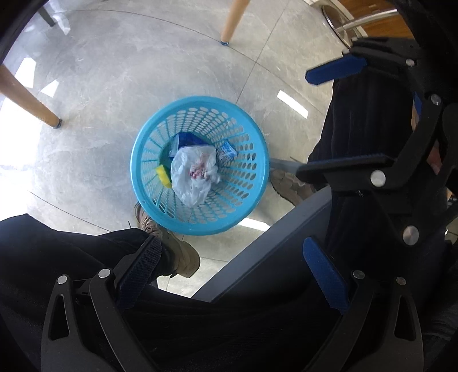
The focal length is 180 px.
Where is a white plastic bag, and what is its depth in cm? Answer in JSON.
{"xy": [195, 174], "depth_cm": 42.6}
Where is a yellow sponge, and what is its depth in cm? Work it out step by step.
Position in the image: (162, 175)
Edge pixels: (158, 166), (168, 188)
Size in pixels = √((168 − 158)² + (188 − 166)²) = 24 px
Physical size ≈ 6.1 cm
Distance from the camera = focal length × physical size / size in pixels = 180 × 6.1 / 24 = 45.8 cm
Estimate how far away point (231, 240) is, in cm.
61.9
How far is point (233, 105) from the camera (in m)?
0.311
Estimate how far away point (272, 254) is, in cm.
16.2
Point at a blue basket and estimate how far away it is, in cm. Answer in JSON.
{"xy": [197, 226], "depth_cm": 32.9}
